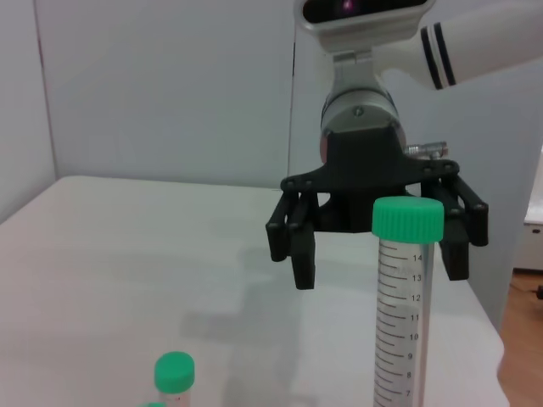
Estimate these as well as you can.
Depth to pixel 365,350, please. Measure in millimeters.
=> about 474 mm
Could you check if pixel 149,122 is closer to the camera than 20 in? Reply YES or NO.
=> NO
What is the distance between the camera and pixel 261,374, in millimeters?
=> about 436 mm
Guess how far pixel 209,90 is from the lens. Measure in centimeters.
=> about 80.9 cm
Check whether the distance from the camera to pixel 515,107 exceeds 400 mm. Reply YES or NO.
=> YES
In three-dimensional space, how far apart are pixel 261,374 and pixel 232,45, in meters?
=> about 0.519 m
